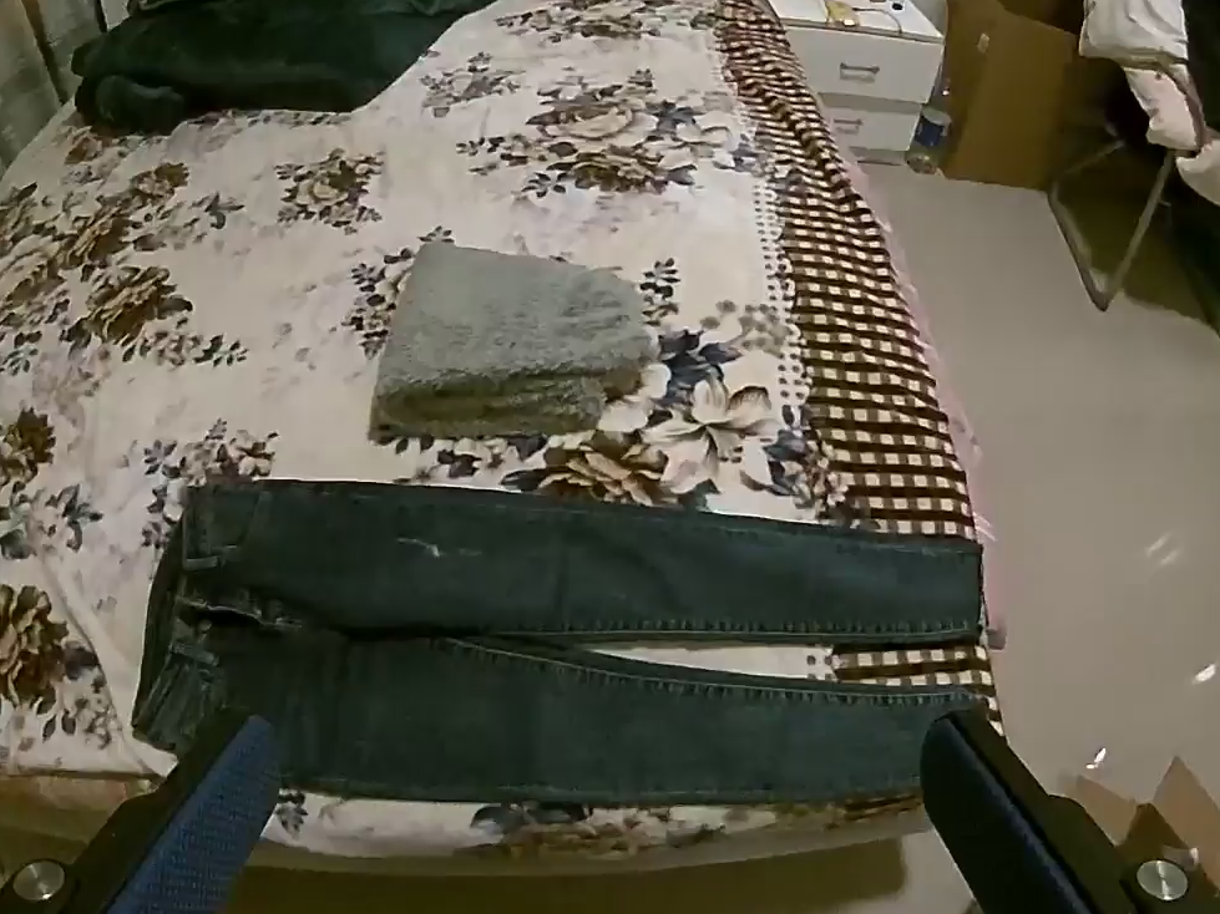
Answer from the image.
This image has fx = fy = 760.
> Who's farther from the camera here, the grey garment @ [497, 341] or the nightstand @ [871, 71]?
nightstand
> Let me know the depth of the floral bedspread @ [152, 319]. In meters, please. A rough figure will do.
0.95
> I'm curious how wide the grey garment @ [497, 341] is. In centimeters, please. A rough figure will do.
28
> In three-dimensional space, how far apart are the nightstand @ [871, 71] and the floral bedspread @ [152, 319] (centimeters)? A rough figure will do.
173
